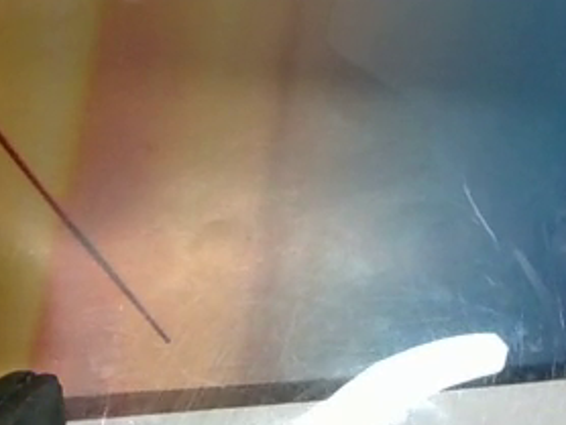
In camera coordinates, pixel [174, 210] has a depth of 11.2 centimeters.
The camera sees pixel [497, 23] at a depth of 11.6 centimeters.
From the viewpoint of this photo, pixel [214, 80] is 10.6 centimeters away.
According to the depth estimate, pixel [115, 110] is 10.4 centimeters from the camera.
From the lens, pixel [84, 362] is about 11.7 centimeters away.
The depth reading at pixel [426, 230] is 12.7 centimeters.
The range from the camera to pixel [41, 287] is 11.1 centimeters.
